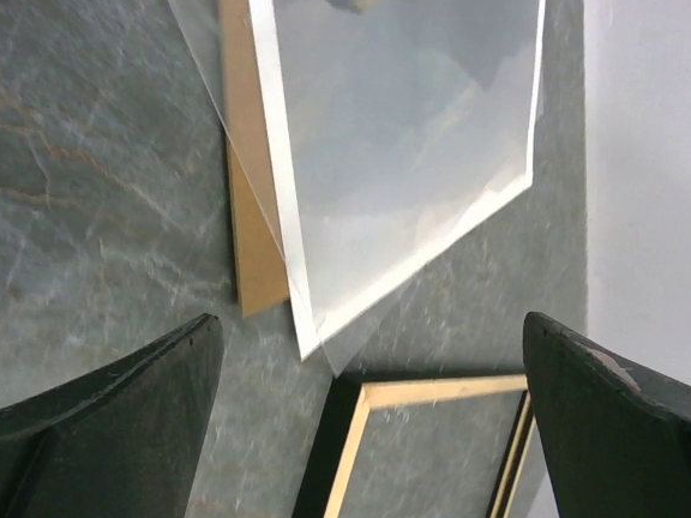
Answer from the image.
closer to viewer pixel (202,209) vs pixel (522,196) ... pixel (202,209)
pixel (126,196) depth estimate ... 17.6 cm
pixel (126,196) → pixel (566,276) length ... 61.8 cm
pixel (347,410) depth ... 28.6 cm
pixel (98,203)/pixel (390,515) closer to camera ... pixel (98,203)
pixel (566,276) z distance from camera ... 67.1 cm
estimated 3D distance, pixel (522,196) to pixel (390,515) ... 29.7 cm
